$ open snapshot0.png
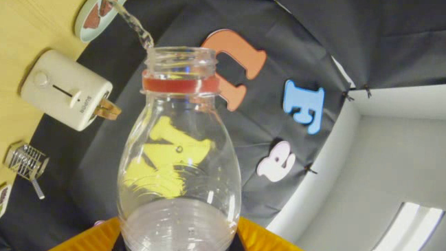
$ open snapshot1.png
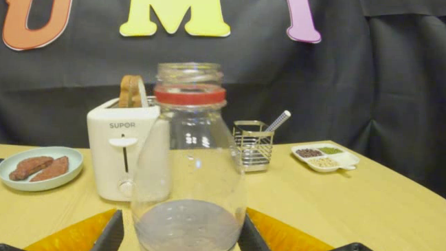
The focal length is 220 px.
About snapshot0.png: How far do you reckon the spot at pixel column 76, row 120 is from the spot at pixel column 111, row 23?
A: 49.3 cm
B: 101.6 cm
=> A
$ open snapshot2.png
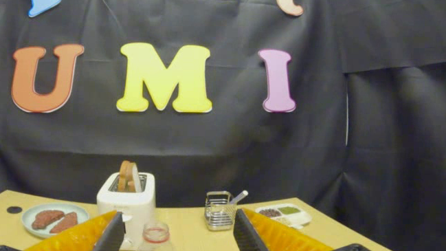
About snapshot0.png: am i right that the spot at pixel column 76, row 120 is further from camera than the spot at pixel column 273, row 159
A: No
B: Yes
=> A
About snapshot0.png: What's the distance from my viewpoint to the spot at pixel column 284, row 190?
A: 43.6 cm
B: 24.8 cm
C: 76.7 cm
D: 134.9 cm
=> D
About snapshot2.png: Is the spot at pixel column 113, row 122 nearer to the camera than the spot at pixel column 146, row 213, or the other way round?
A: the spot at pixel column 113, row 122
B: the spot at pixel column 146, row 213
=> B
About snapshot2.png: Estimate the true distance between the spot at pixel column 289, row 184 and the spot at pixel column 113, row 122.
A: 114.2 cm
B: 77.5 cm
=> B
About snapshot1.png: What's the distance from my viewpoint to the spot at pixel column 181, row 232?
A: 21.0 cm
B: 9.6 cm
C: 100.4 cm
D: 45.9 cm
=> B
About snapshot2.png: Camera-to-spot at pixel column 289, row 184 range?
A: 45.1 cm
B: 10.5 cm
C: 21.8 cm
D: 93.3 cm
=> D
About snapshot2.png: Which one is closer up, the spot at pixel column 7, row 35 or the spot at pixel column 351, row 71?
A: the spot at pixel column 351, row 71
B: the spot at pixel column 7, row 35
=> B
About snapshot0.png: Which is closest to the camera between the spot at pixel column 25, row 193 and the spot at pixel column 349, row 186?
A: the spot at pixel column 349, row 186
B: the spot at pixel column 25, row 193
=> B
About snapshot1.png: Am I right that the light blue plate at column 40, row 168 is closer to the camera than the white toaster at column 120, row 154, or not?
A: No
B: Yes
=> A
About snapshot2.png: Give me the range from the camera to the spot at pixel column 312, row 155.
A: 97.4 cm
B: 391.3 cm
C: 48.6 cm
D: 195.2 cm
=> A
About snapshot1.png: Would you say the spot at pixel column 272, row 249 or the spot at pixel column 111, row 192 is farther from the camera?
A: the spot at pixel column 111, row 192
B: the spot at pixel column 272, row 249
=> A
